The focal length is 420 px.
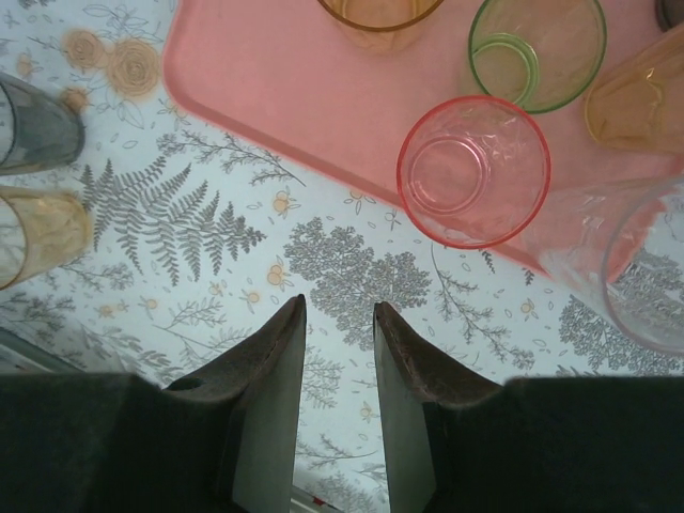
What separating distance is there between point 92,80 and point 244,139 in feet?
0.44

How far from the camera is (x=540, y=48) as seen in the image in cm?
29.3

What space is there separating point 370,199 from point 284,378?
245mm

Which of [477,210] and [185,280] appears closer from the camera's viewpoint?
[477,210]

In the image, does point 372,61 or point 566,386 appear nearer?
point 566,386

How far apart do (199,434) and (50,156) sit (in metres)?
0.33

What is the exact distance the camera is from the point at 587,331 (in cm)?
33.5

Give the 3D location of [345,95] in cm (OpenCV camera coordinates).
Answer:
(0.1, -11.9, 31.3)

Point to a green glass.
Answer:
(538, 51)

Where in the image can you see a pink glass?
(473, 170)

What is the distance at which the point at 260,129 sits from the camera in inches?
12.65

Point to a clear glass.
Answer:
(630, 266)

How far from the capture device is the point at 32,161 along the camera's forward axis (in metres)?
0.28

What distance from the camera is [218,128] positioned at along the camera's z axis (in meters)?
0.33

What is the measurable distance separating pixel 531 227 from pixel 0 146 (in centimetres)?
36.5

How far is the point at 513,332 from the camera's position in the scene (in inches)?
13.35

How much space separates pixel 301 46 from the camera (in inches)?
12.16

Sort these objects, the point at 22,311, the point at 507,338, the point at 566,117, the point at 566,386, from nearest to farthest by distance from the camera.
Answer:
the point at 566,386
the point at 566,117
the point at 507,338
the point at 22,311

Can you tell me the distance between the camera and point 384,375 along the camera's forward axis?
11.0 centimetres

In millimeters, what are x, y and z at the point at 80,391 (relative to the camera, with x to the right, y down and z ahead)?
(-22, 11, 35)
